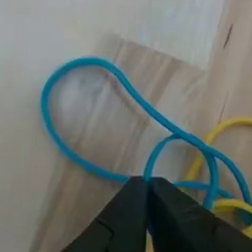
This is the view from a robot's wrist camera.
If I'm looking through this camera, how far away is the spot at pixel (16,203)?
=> 10.8 centimeters
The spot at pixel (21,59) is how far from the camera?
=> 11.0 centimeters
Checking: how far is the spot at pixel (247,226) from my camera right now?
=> 13.0 centimeters
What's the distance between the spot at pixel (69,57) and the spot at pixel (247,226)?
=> 9.1 centimeters
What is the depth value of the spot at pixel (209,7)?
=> 12.8 centimeters
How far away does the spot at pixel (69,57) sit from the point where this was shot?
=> 11.4 centimeters
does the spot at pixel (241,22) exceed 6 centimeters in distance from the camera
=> Yes
